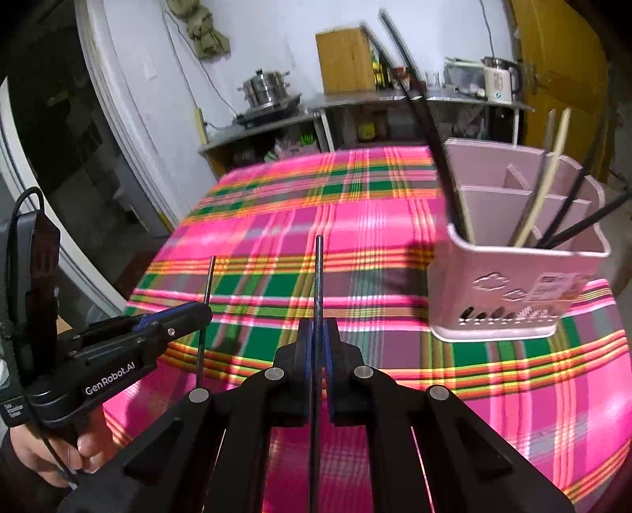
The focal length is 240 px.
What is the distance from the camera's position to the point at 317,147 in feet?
3.797

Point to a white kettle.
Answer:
(499, 81)

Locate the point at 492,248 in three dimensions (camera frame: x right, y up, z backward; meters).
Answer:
(0.101, 0.010, -0.111)

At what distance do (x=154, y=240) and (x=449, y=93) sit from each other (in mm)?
2594

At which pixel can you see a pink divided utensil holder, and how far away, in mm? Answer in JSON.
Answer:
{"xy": [514, 284], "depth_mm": 123}

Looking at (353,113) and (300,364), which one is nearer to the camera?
(300,364)

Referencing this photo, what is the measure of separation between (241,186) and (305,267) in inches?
13.42

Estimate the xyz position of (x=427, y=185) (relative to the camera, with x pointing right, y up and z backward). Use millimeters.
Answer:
(185, 131, -352)

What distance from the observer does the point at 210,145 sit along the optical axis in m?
1.191

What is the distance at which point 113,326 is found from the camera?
0.432ft

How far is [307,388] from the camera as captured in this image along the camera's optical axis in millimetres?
75

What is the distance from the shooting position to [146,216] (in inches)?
66.77

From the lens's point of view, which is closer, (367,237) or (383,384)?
(383,384)

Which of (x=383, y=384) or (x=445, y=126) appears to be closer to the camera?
(x=383, y=384)

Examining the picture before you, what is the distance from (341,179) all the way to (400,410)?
0.417 metres

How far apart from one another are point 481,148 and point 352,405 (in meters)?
0.203

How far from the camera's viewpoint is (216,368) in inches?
8.91

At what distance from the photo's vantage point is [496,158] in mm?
146

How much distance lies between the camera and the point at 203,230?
0.427 meters
